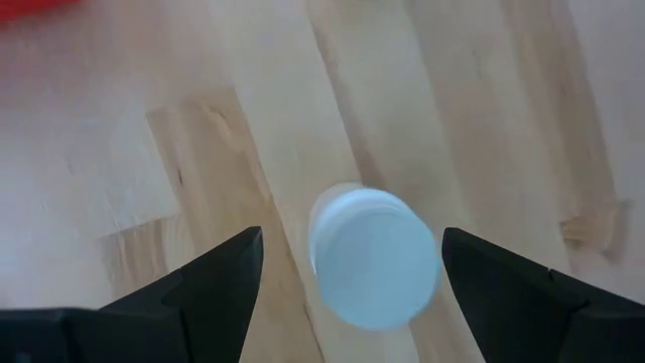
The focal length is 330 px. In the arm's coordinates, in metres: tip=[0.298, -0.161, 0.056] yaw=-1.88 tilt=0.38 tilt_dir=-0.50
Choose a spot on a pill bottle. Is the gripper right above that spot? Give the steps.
Pill bottle: pixel (375, 256)
Going straight down, the gripper lands at: (355, 241)
Gap right in the image ~ 0.004 m
Gap up in the image ~ -0.003 m
Image right, in the arm's axes = (cos(yaw), sin(yaw)) = (cos(-1.88), sin(-1.88)) = (-0.304, -0.953)
Image up, in the arm's axes = (-sin(yaw), cos(yaw)) = (0.953, -0.304)
Move = gap right * image right + gap up * image up = 0.004 * (-0.304, -0.953) + (-0.003) * (0.953, -0.304) = (-0.004, -0.003) m
Target = tip + move = (0.298, -0.161) + (-0.004, -0.003) = (0.294, -0.164) m
Length of the move = sqrt((-0.004)**2 + (-0.003)**2) = 0.005 m
Lined up (within 0.02 m)? 0.005 < 0.02, so yes
